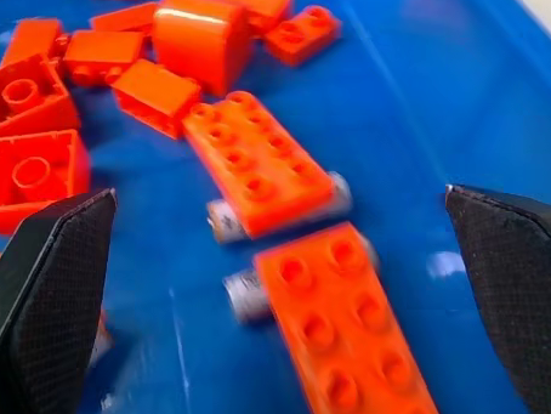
Tell me the move, in the camera's own directions (left/right, up/down, forward/back), that brings the battery at 227,228 to where the orange brick at 270,180 is. Use centimetres.
right 1.3 cm, up 1.6 cm and back 0.8 cm
Would the robot find the orange brick at 270,180 narrow enough for its fingers, which open to 1 cm? True or false?
false
